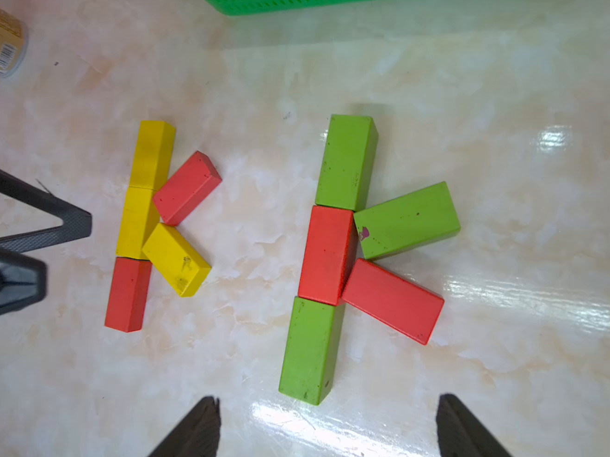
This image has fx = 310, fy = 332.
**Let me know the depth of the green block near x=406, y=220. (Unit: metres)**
0.187

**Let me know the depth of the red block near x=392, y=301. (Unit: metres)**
0.186

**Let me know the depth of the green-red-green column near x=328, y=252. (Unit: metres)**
0.203

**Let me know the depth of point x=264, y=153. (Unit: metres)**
0.265

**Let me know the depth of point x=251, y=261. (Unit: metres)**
0.256

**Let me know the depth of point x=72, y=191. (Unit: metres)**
0.343

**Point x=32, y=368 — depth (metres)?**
0.333

